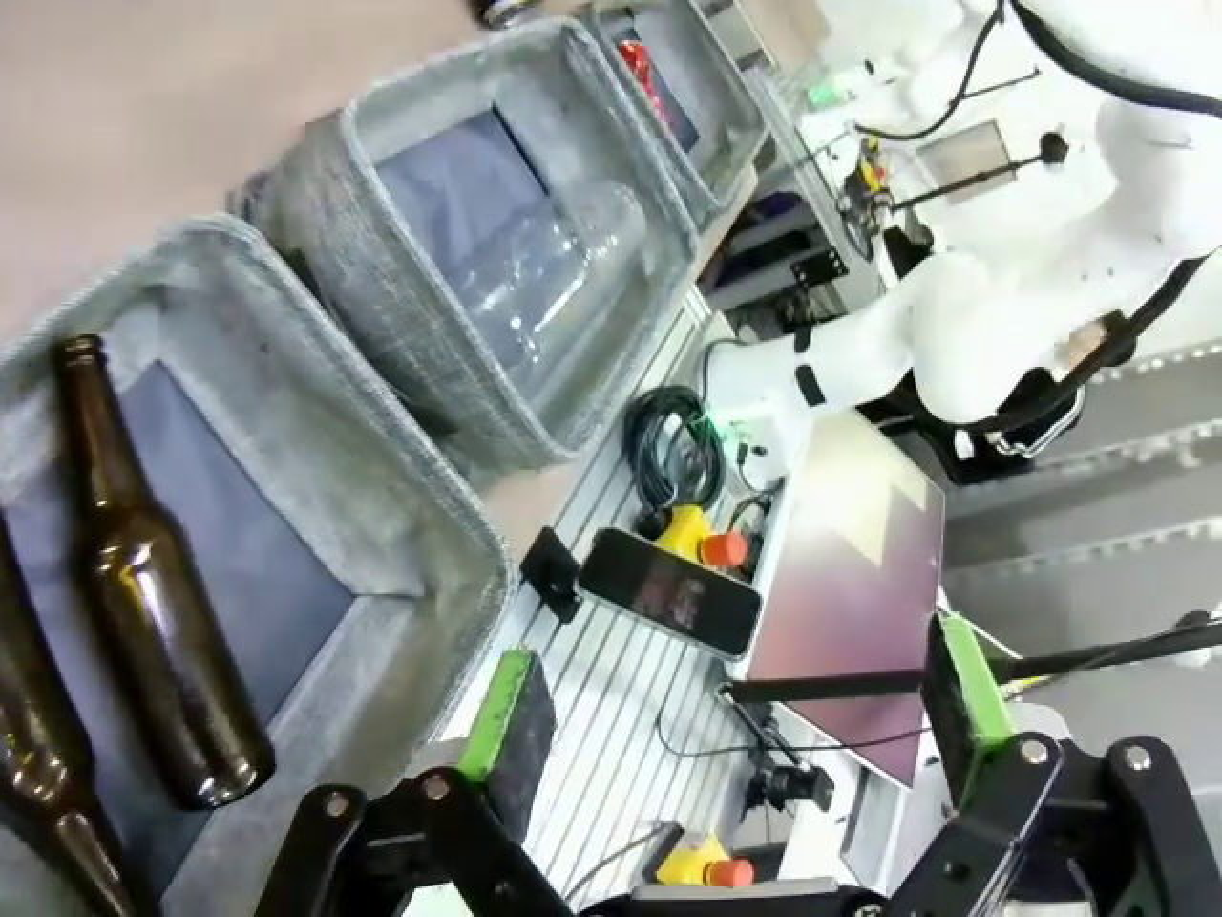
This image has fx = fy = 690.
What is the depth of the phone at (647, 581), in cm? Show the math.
Physical size ~ 15.9 cm
Opposite edges: (588, 555), (754, 630)
Size in the image = sqrt((754 - 588)**2 + (630 - 555)**2) = 182 px
Distance = focal length * physical size / size in the image = 690 * 15.9 / 182 = 60.3 cm
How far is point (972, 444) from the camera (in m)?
2.399
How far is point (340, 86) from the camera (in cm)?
38.7
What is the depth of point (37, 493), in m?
0.218
